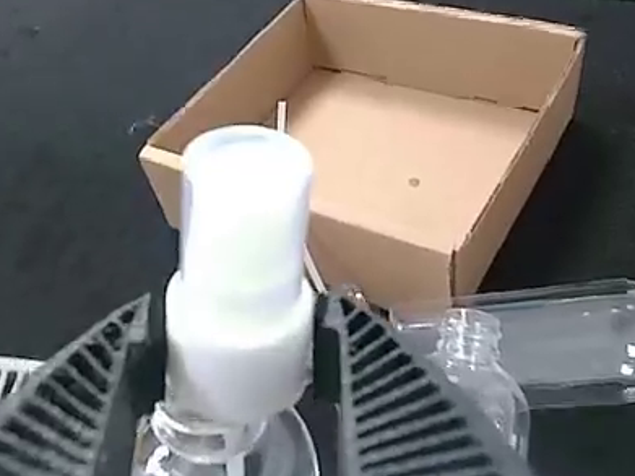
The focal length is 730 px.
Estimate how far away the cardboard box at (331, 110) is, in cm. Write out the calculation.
True span ≈ 15.6 cm
Opposite edges: (223, 69), (531, 187)
Span in pixels = sqrt((531 - 223)^2 + (187 - 69)^2) = 330 px
Distance = focal length * true span / span in pixels = 730 * 15.6 / 330 = 34.5 cm
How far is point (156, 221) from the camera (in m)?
0.365
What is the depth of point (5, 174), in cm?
41.5
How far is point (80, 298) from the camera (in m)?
0.340
